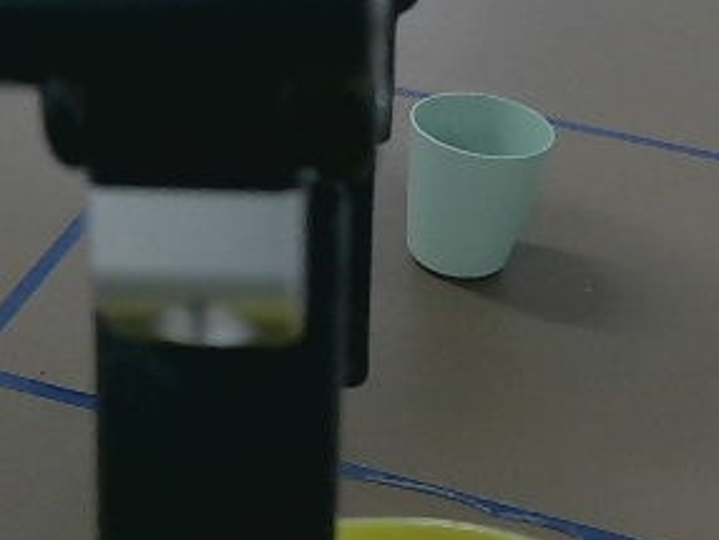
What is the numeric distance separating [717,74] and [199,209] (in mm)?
921

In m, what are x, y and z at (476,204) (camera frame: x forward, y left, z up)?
(0.619, -0.061, 0.034)

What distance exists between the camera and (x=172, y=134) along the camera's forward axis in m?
0.09

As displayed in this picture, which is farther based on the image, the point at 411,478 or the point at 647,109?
the point at 647,109

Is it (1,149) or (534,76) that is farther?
(534,76)

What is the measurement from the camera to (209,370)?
0.10 meters

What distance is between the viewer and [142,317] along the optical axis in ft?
0.32

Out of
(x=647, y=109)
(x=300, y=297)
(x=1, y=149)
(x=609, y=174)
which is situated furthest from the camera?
(x=647, y=109)

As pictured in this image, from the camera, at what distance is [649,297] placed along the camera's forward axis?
0.67m

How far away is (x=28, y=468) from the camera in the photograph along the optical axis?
0.49m

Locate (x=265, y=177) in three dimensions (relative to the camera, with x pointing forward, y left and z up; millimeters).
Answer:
(92, 7, 7)

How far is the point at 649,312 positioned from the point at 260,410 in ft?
1.89

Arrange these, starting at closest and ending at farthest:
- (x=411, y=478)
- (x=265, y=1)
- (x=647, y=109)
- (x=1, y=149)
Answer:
1. (x=265, y=1)
2. (x=411, y=478)
3. (x=1, y=149)
4. (x=647, y=109)

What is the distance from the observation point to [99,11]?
0.250 ft

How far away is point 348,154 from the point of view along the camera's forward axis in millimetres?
93

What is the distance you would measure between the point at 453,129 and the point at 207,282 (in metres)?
0.57

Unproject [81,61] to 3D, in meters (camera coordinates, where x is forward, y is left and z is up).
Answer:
(0.079, 0.019, 0.014)

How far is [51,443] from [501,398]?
21.7cm

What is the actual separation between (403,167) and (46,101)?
0.67 m

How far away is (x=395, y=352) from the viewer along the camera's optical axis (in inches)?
23.33

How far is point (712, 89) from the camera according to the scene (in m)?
0.93

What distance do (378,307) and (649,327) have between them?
0.15 meters
